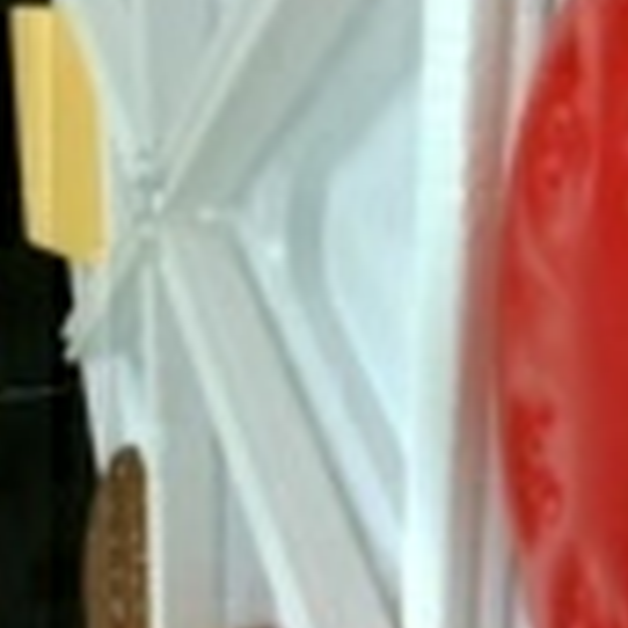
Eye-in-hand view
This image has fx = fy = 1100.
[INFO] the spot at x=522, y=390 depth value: 9.8 cm
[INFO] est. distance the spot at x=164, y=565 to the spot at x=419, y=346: 9.7 cm
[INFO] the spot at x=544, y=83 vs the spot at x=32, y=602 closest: the spot at x=544, y=83
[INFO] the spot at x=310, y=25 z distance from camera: 12.5 cm
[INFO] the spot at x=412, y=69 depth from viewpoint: 13.2 cm
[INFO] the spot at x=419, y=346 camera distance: 11.6 cm
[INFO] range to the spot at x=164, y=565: 19.5 cm
